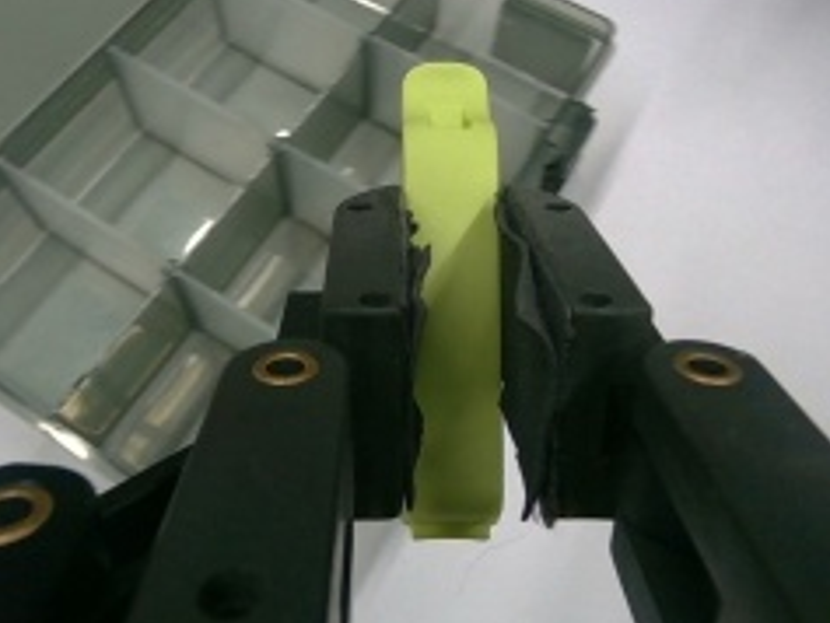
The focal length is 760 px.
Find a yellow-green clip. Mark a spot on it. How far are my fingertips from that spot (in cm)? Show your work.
Where the fingertips would meet: pixel (467, 297), depth ≈ 11.2 cm
Yellow-green clip: pixel (453, 299), depth ≈ 10.5 cm
Ahead = object depth − fingertip depth = 10.5 − 11.2 = -0.7 cm
Right of the fingertips ≈ -0.2 cm
Down from the fingertips ≈ 0.0 cm
Total distance = √(ahead² + right² + down²) = √((-0.7)² + (-0.2)² + 0.0²) = 0.7 cm
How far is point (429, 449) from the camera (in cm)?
9.7
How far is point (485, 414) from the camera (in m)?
0.100
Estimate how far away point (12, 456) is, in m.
0.219
